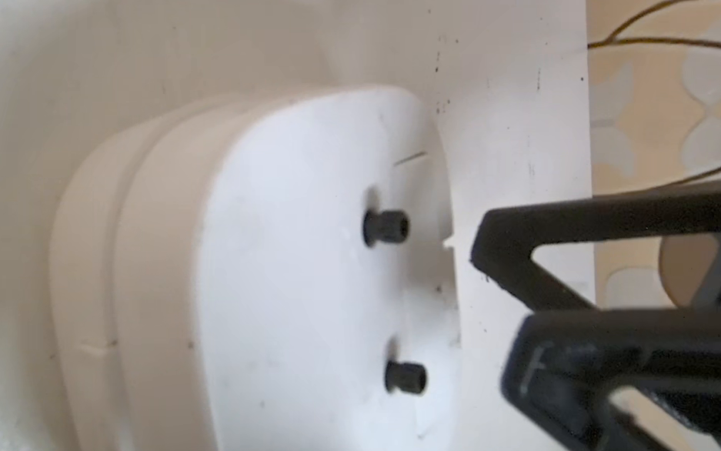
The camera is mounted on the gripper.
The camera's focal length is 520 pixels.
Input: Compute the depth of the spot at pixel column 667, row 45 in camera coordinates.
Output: 54.5 cm
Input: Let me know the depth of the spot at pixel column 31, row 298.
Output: 7.6 cm
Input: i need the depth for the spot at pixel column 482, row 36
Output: 26.9 cm
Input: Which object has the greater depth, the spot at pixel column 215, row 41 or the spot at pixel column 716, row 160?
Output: the spot at pixel column 716, row 160
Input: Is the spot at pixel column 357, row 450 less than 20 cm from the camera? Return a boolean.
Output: true
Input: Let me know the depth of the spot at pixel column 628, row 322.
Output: 12.1 cm
